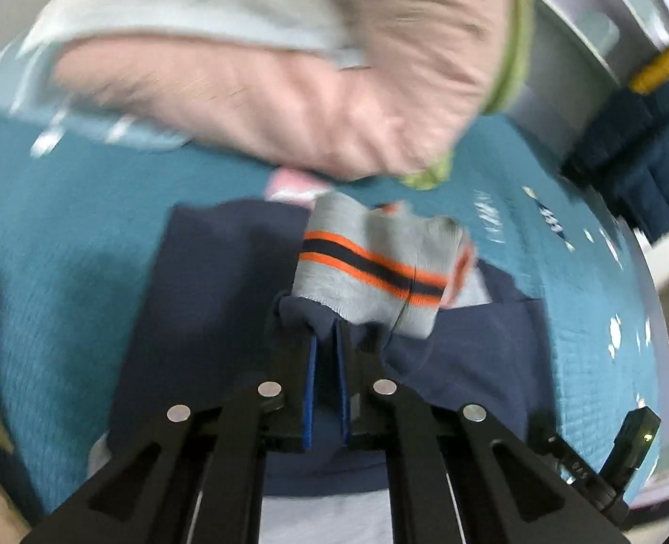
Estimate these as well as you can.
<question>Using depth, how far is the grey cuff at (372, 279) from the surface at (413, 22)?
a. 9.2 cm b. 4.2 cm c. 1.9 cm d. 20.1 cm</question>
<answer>d</answer>
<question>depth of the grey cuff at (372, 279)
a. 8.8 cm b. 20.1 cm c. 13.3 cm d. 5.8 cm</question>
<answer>c</answer>
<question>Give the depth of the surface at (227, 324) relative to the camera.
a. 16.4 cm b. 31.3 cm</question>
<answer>a</answer>
